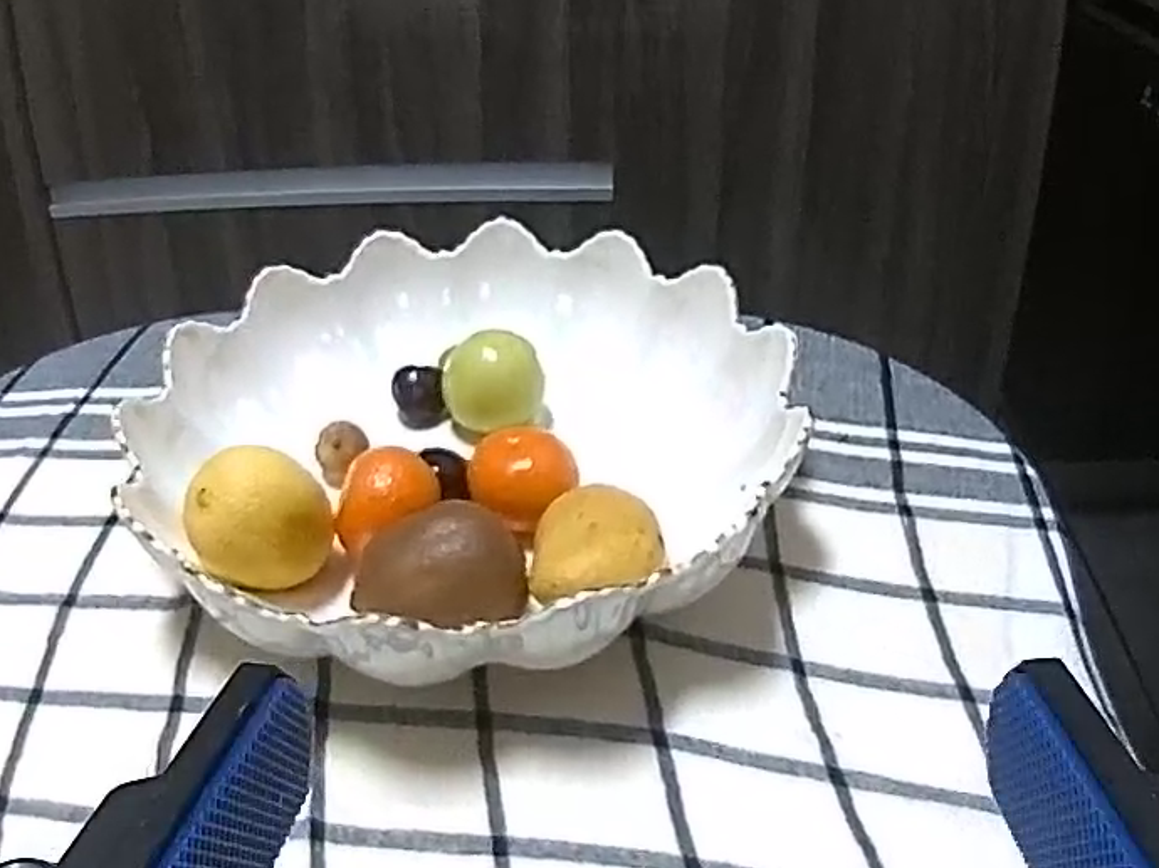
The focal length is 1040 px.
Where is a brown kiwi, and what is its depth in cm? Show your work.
Position in the image: (449, 566)
Opposite edges: (358, 564), (524, 564)
Apparent size = 524 - 358 = 166 px
True size ≈ 5.9 cm
Depth = focal length * true size / apparent size = 1040 * 5.9 / 166 = 37.0 cm
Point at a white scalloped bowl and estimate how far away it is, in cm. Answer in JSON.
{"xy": [674, 407], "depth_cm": 47.7}
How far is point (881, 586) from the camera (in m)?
0.411
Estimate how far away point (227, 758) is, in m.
0.094
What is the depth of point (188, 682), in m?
0.358
